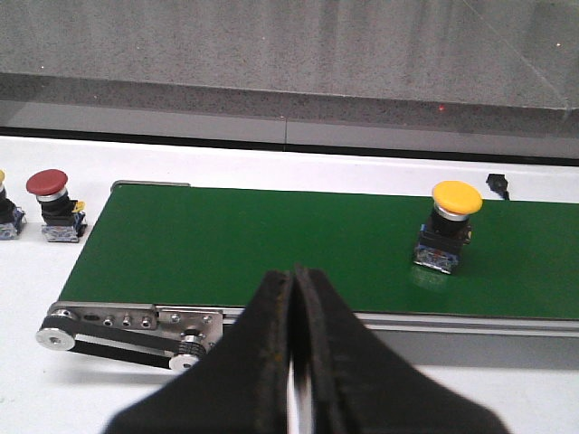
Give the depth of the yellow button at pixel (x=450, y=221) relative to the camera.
36.0 centimeters.
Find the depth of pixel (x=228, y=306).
34.7 centimeters.
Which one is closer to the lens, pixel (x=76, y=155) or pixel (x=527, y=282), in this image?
Pixel (x=527, y=282).
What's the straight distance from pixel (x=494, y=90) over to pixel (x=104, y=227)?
53.0 centimeters.
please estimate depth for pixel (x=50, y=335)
32.3 centimeters.
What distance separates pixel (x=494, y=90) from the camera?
62.0 centimeters.
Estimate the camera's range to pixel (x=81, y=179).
56.8 centimeters.
